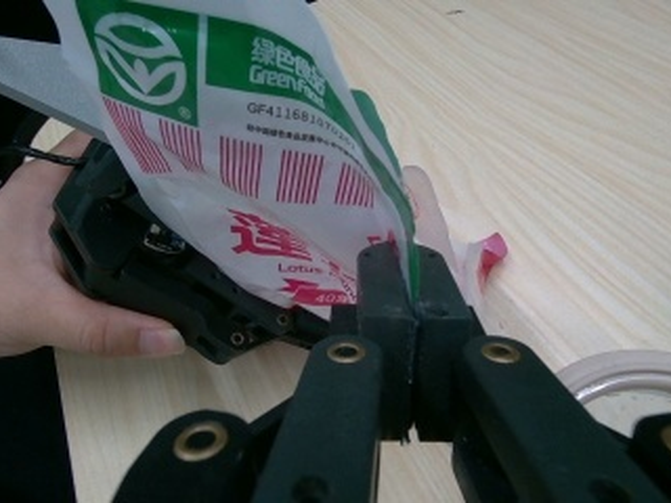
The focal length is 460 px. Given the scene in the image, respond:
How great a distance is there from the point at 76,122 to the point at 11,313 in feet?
0.316

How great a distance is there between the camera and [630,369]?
11.3 cm

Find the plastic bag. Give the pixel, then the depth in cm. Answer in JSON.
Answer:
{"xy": [258, 158], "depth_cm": 9.2}

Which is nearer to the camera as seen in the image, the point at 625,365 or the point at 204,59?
the point at 204,59

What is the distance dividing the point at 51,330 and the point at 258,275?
90 millimetres

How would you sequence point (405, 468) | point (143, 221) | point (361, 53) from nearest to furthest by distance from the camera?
point (143, 221), point (405, 468), point (361, 53)

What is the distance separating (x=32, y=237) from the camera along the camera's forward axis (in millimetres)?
184

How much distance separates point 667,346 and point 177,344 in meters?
0.220

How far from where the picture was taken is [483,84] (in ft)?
1.109

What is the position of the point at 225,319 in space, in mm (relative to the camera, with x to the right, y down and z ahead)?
(-45, 28, 189)

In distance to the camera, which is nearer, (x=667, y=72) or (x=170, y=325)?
(x=170, y=325)

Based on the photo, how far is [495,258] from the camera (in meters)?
0.245

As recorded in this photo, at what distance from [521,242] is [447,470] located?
0.129 meters

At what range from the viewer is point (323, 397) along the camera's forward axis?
0.062m

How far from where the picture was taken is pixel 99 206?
0.164 m

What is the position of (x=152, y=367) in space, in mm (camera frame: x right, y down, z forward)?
(-95, 61, 241)

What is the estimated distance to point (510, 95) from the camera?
0.326 meters

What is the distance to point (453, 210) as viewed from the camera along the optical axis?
0.272m
